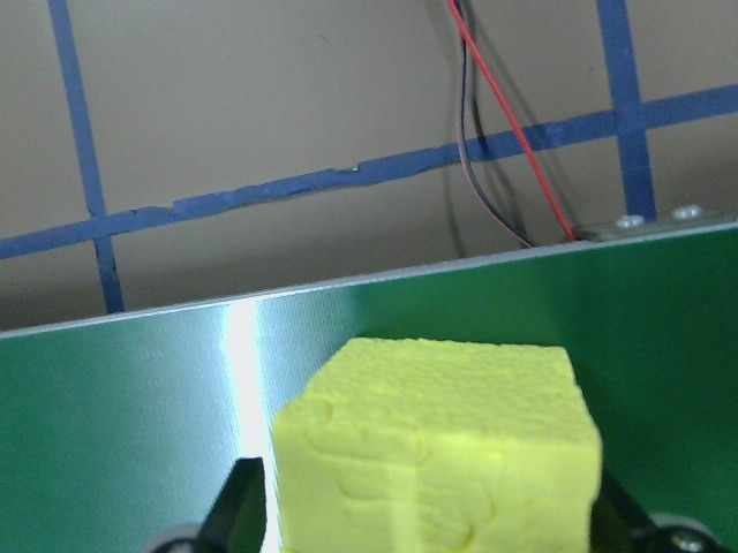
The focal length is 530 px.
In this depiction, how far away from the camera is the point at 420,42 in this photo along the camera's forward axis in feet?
0.701

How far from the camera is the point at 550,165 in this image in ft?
0.679

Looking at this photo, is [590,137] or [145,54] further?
[145,54]

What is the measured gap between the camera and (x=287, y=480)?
0.114 metres

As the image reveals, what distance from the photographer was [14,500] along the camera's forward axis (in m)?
0.197

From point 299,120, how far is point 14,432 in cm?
16.3

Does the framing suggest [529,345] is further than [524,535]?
Yes

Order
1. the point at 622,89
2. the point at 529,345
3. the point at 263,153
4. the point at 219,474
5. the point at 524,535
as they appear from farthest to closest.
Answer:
the point at 263,153 > the point at 622,89 > the point at 219,474 > the point at 529,345 > the point at 524,535

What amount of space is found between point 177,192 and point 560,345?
0.598 feet

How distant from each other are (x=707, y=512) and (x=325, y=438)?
107mm

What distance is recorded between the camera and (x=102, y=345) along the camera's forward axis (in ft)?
0.602

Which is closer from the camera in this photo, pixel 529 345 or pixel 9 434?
pixel 529 345

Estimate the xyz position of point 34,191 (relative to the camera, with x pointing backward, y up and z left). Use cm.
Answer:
(-26.4, 4.2, 16.9)

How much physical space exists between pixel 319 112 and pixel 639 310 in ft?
0.488

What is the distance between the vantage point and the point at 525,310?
14.7 cm

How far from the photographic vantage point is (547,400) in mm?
118

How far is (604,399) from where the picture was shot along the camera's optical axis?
144 millimetres

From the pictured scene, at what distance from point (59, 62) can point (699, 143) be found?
0.281 meters

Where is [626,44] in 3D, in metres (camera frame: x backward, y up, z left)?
(-0.196, 0.086, -0.093)

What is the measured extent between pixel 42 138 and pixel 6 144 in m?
0.022

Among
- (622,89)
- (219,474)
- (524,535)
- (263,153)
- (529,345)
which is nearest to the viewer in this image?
(524,535)

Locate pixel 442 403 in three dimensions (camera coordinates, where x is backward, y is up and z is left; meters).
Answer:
(-0.117, -0.028, -0.015)

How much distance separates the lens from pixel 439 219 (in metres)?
0.218
